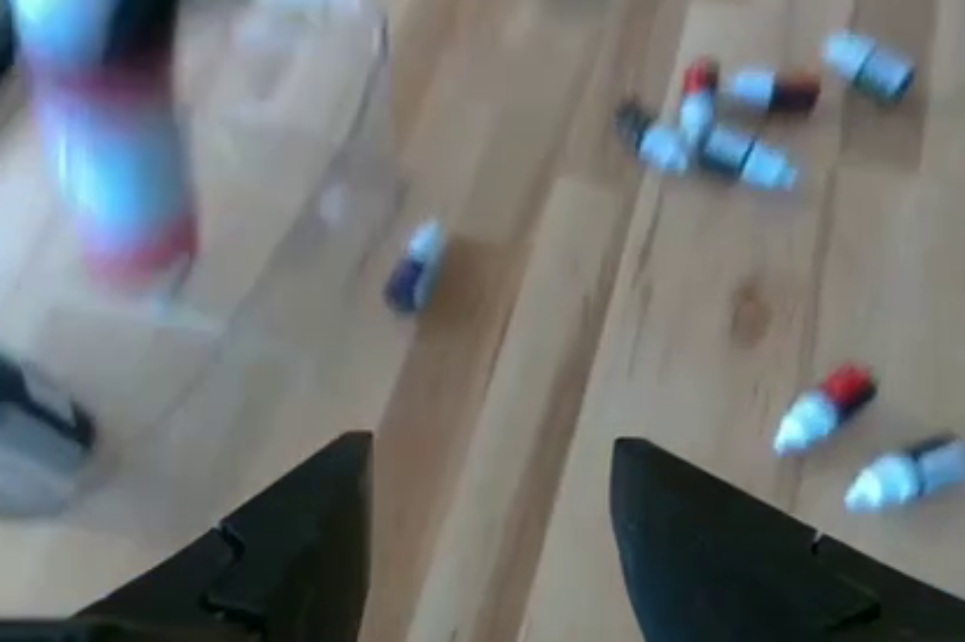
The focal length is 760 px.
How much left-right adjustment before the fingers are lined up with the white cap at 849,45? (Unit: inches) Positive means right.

+8.2

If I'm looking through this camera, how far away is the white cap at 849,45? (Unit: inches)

15.8

